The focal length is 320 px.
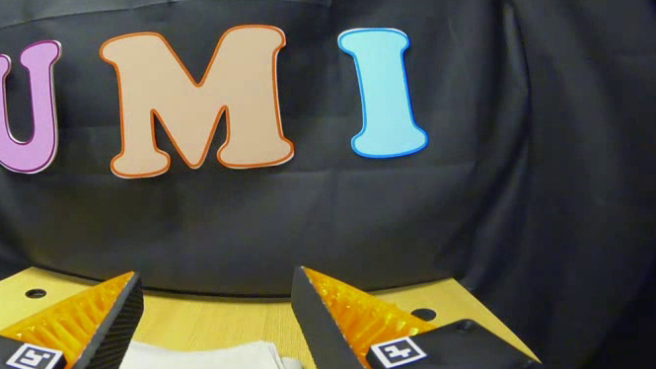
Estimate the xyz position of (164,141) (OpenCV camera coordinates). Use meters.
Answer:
(-0.292, -0.085, 0.506)

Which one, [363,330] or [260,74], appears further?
[260,74]

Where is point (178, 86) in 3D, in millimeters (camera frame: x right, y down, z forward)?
(-262, -200, 491)

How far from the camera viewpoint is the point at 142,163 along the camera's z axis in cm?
50.0

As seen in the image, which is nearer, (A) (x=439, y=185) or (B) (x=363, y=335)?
(B) (x=363, y=335)

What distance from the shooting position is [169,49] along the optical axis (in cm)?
47.0

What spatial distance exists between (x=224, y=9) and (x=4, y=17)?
1.952 ft

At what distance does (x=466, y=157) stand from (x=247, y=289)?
0.554 metres

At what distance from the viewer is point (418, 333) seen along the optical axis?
9.1 centimetres

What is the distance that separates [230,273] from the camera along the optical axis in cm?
59.8

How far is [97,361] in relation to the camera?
6.6cm

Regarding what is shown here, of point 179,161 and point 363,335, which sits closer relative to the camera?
point 363,335

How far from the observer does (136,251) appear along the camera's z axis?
0.556 metres

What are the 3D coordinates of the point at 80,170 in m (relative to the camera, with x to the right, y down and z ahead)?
(-0.477, -0.018, 0.478)

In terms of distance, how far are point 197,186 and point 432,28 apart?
627mm

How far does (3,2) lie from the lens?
329 mm

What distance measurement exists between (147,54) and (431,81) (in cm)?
57.5

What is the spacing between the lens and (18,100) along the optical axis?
0.394 m

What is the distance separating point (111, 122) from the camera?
477 mm

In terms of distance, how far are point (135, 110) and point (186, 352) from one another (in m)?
0.507

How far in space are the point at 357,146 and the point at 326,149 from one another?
2.40 inches
